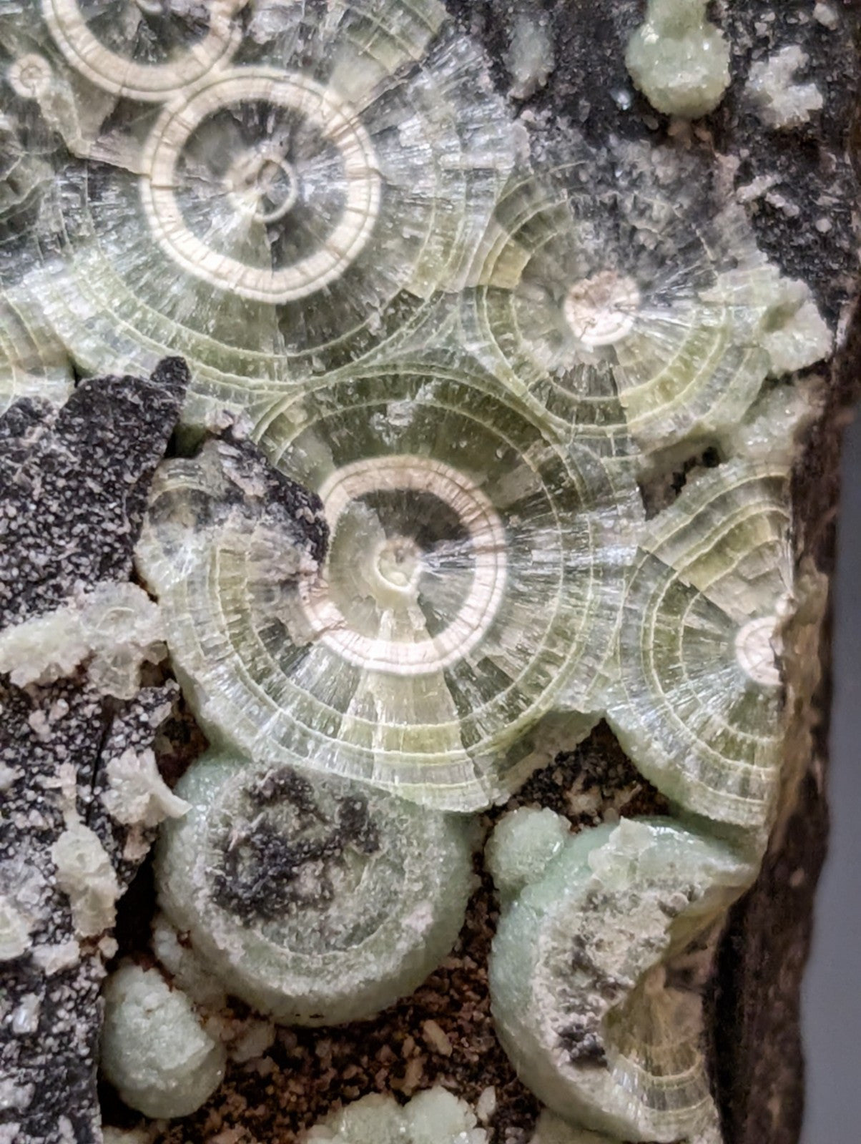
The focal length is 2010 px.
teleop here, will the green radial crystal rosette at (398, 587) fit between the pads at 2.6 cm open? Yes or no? Yes.
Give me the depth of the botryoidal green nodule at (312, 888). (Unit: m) The distance from the camera to the botryoidal green nodule at (312, 888) is 0.059 m.
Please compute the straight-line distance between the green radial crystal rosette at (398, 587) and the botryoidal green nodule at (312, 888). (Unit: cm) Measured point to point, the green radial crystal rosette at (398, 587) and the botryoidal green nodule at (312, 888) are 1.0 cm apart.
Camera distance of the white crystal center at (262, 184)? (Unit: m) The distance from the camera to the white crystal center at (262, 184) is 0.062 m.
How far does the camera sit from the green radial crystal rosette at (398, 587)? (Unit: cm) The range from the camera to the green radial crystal rosette at (398, 587) is 6.1 cm.
